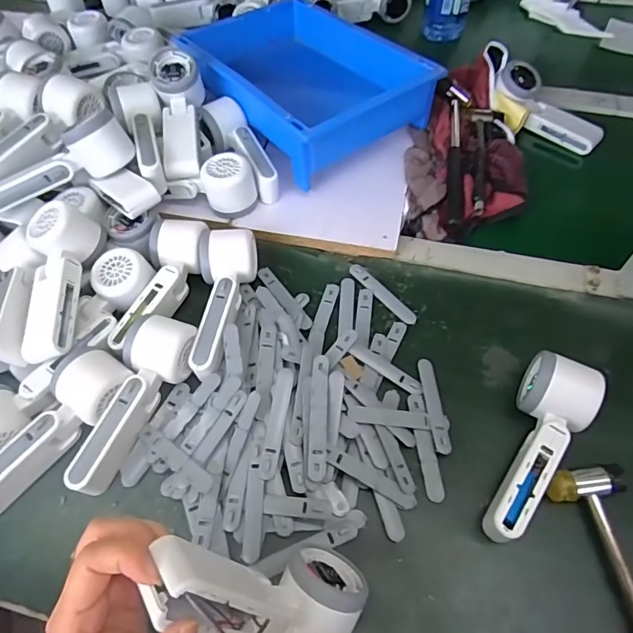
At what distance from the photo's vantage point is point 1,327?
1.405 feet

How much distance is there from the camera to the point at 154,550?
25.4cm

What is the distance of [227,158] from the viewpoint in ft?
1.770

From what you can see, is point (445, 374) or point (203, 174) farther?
point (203, 174)

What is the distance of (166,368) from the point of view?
0.430 m

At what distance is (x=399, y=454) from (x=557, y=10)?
2.832ft

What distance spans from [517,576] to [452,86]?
1.962 ft

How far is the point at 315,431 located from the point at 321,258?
0.215 m

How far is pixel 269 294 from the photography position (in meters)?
0.501

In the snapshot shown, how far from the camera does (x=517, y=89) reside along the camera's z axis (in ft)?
2.124

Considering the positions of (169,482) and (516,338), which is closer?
(169,482)

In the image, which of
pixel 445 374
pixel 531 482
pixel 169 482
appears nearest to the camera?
pixel 531 482

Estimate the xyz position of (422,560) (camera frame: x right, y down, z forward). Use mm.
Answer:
(85, 196, 375)

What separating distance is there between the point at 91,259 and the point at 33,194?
4.02 inches

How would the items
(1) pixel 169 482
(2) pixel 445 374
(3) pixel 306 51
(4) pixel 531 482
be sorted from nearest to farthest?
(4) pixel 531 482 < (1) pixel 169 482 < (2) pixel 445 374 < (3) pixel 306 51

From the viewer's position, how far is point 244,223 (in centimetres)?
55.4

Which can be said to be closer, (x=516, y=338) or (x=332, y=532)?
(x=332, y=532)

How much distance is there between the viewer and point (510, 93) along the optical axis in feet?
2.121

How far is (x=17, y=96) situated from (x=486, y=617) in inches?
28.28

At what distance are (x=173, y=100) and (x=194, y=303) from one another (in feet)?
0.842

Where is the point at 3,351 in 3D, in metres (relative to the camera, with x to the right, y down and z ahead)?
(-0.283, 0.031, 0.422)

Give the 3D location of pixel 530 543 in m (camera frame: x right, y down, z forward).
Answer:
(0.173, 0.183, 0.377)

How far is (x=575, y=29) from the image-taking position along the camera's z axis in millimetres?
811
